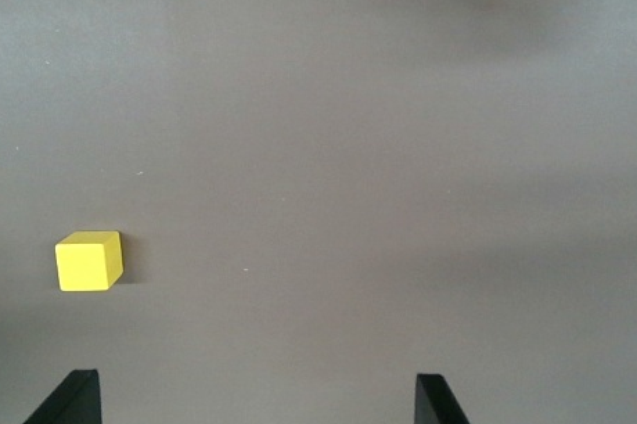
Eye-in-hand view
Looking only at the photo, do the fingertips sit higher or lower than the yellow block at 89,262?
Lower.

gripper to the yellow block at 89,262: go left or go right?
Left.

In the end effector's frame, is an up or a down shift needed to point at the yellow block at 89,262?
Down.

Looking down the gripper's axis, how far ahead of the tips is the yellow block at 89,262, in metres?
0.362m.

